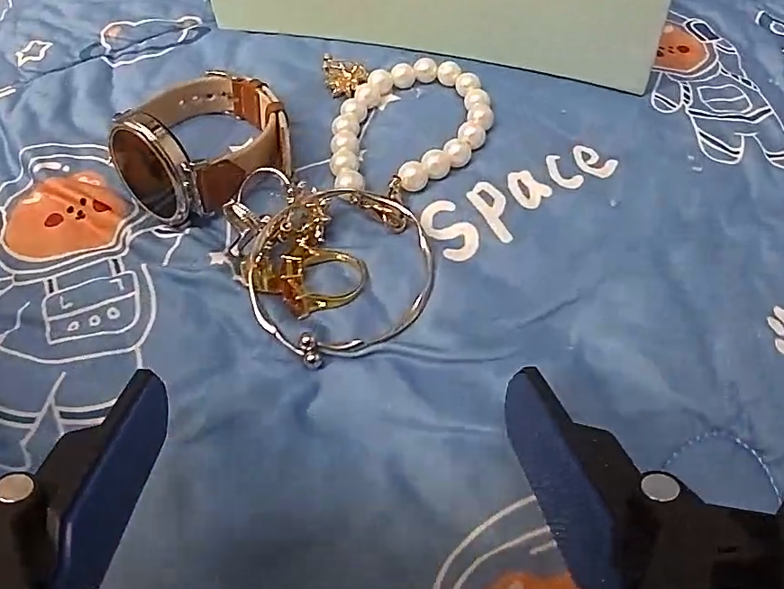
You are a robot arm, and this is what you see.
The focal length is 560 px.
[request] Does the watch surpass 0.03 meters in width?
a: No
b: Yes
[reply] b
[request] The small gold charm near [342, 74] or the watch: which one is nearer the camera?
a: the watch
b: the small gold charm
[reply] a
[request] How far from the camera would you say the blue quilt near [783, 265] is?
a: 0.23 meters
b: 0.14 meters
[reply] b
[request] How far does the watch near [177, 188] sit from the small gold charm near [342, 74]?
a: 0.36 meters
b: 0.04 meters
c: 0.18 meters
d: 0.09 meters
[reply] d
